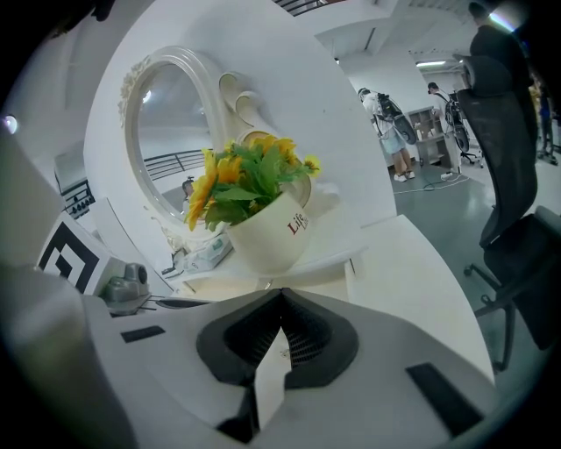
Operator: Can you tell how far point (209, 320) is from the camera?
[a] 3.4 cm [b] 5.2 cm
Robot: [b] 5.2 cm
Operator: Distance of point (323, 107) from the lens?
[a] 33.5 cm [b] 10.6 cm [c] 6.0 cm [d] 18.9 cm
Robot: [d] 18.9 cm
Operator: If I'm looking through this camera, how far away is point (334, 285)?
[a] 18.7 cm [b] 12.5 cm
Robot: [a] 18.7 cm
